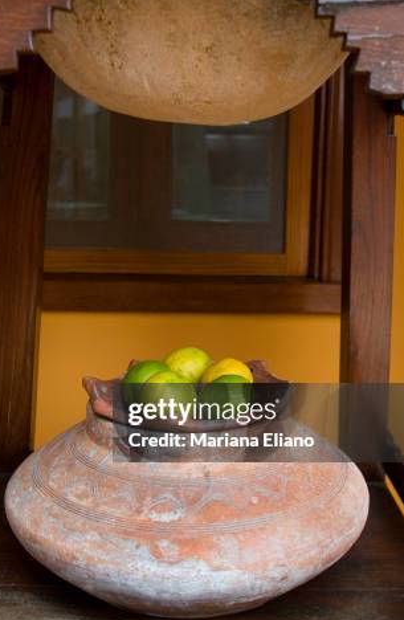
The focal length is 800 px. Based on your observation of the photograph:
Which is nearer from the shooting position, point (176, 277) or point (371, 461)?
point (371, 461)

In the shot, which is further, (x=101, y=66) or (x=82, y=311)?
(x=82, y=311)

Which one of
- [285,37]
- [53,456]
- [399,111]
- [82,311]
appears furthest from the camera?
[82,311]

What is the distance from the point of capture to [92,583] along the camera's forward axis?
85cm

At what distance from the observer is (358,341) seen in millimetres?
1296

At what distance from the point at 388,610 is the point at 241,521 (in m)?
0.23

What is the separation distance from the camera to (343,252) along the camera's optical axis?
132 centimetres

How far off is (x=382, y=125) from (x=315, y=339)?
643 mm

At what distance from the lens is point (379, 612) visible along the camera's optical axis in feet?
3.06

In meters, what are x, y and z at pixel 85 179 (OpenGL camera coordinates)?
(-0.26, 0.29, -1.77)

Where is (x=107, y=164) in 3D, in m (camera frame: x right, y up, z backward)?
(-0.21, 0.32, -1.76)

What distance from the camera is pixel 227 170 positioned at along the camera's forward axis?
178 centimetres

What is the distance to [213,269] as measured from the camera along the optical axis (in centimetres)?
179

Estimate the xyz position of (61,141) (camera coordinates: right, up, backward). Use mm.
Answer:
(-310, 373, -1751)

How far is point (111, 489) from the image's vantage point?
2.89ft

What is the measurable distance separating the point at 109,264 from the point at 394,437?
28.5 inches

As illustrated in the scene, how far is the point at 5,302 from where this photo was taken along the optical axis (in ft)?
4.15

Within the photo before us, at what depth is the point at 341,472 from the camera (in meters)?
0.99

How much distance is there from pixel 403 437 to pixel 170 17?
3.27 ft

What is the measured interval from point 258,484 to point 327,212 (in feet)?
3.15

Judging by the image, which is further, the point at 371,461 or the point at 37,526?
the point at 371,461

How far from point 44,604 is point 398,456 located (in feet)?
2.10

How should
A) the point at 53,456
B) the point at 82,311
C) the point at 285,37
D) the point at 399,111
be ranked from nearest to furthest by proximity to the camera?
the point at 285,37 < the point at 53,456 < the point at 399,111 < the point at 82,311
